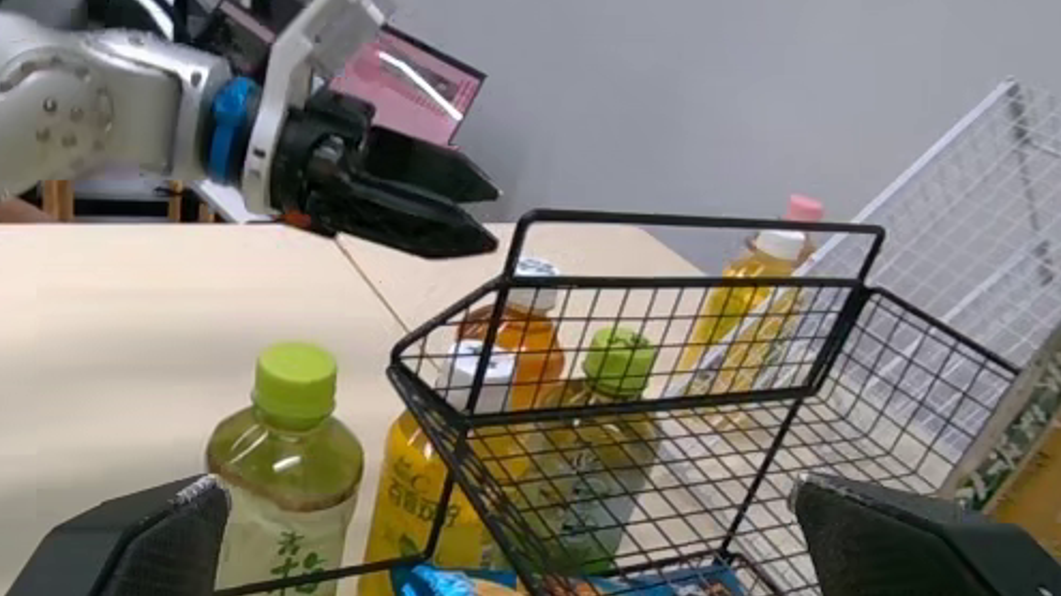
Operator: To keep a tool well away from the cap at pixel (622, 356), on which side of the green tea bottle at pixel (288, 464) should it wait, left or right in the image?
Robot: Left.
Operator: After turning this image a quarter turn clockwise, is the cap at pixel (622, 356) above or below the green tea bottle at pixel (288, 464)?
Robot: Below.
